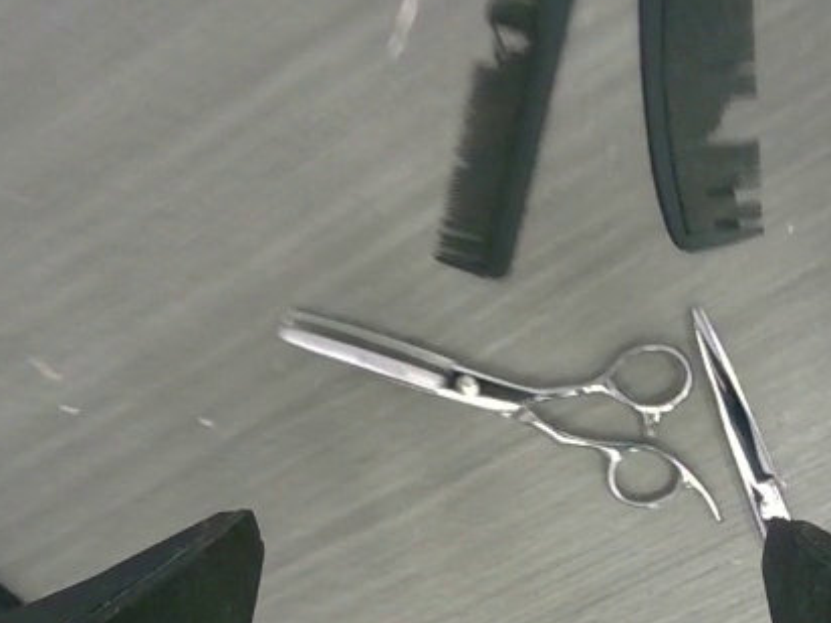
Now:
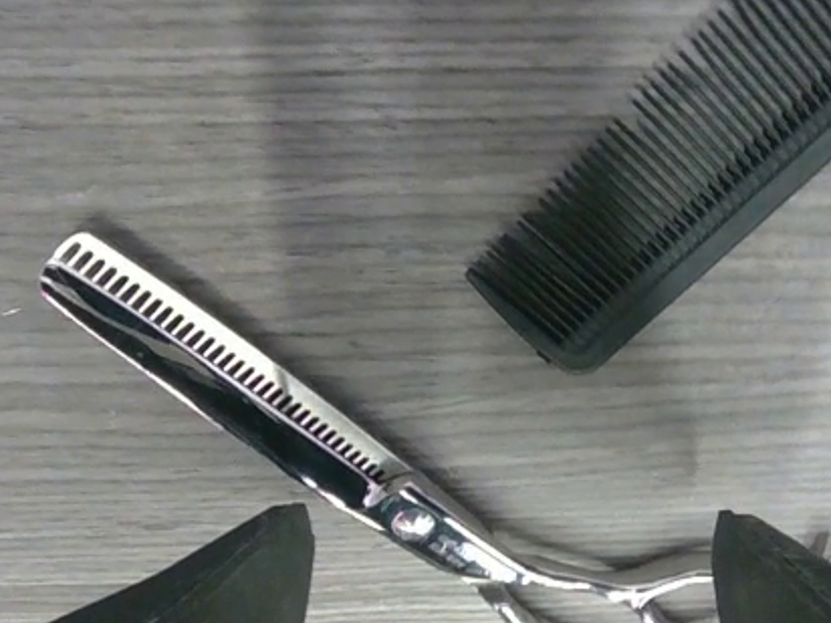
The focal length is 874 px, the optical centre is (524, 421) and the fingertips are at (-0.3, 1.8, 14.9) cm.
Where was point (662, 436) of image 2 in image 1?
[566, 293]
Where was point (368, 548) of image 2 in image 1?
[466, 427]
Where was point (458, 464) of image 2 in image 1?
[485, 354]
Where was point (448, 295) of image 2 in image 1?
[434, 272]
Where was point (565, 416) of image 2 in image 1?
[515, 306]
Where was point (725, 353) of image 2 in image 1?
[566, 236]
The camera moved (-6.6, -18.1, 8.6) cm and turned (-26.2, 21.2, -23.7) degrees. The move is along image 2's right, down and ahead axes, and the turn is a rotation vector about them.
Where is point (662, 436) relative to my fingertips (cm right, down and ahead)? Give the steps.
Same point in image 1: (566, 293)
Lens distortion: small
Without the rotation = (566, 293) rotated by (26.2, -21.2, 23.7) degrees = (372, -228)
Disparity in y = -228 - 436 = -664 px
Pixels from centre = -228 - 421 = -649 px
Depth = (focal length * move down - pixels from centre * move ahead) / disparity = (874 * (-18.1) - (-649) * 8.6) / (-664) = (-15819.4 - (-5581.4)) / (-664) = -10238 / (-664) = 15.4 cm
Right of the camera = (x - centre x) * depth / focal length = (662 - 524) * 15.4 / 874 = 2.4 cm
Down from the camera = (y - centre y) * depth / focal length = (436 - 421) * 15.4 / 874 = 0.3 cm
Offset = (right, down, depth) - fingertips = (2.4, 0.3, 15.4) - (-0.3, 1.8, 14.9) = (2.7, -1.5, 0.5) cm
Between the fingers? maybe
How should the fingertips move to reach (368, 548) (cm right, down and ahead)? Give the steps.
Same point in image 1: (466, 427)
Lens distortion: small
Without the rotation = (466, 427) rotated by (26.2, -21.2, 23.7) degrees = (191, -127)
Disparity in y = -127 - 548 = -675 px
Pixels from centre = -127 - 421 = -548 px
Depth = (focal length * move down - pixels from centre * move ahead) / disparity = (874 * (-18.1) - (-548) * 8.6) / (-675) = (-15819.4 - (-4712.8)) / (-675) = -11106.6 / (-675) = 16.5 cm
Right of the camera = (x - centre x) * depth / focal length = (368 - 524) * 16.5 / 874 = -2.9 cm
Down from the camera = (y - centre y) * depth / focal length = (548 - 421) * 16.5 / 874 = 2.4 cm
Offset = (right, down, depth) - fingertips = (-2.9, 2.4, 16.5) - (-0.3, 1.8, 14.9) = (-2.6, 0.6, 1.6) cm
Between the fingers? maybe
